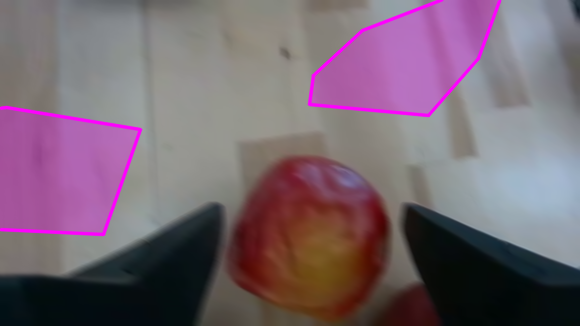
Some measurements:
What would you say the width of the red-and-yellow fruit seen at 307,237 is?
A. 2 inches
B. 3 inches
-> A
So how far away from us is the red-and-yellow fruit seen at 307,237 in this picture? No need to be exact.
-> 4 inches.
